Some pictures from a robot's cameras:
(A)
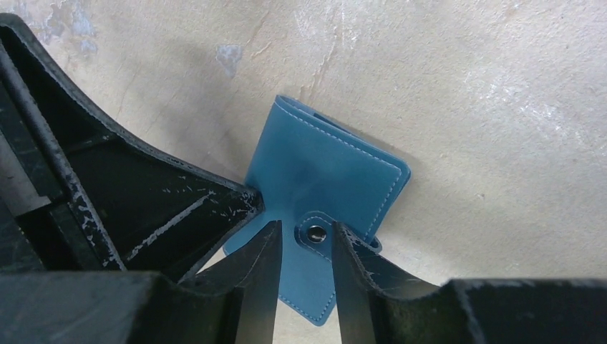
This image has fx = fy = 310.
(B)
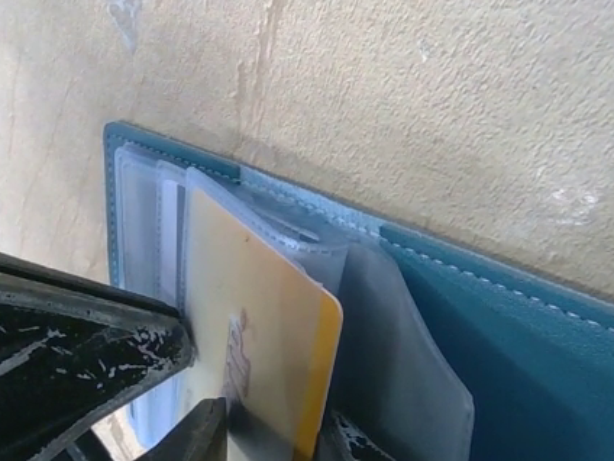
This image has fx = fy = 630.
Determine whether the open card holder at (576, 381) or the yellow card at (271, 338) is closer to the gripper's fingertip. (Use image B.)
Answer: the yellow card
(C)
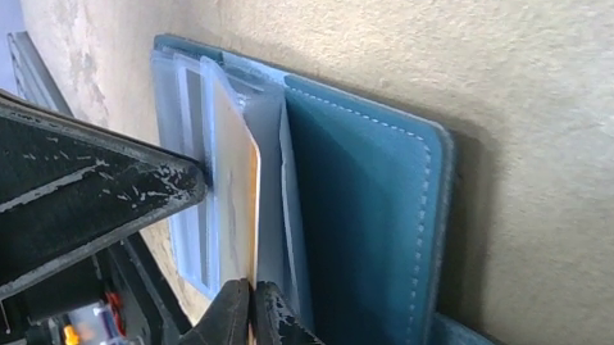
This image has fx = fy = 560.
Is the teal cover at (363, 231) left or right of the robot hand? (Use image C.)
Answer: right
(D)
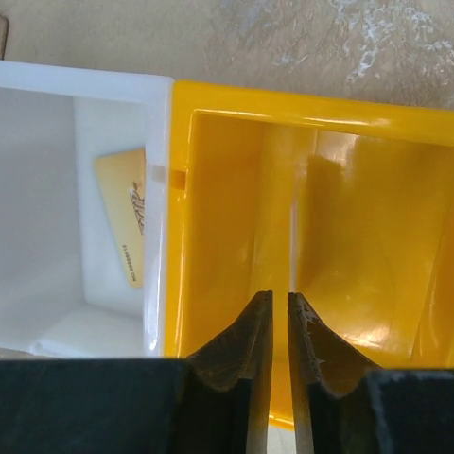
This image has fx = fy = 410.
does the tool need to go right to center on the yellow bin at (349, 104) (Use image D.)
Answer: yes
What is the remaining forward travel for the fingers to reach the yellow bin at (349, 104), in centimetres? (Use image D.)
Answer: 3.9 centimeters
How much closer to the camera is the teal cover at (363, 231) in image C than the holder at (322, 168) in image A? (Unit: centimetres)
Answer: 2.2 centimeters
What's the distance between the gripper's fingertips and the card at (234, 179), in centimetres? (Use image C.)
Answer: 3.4 centimeters
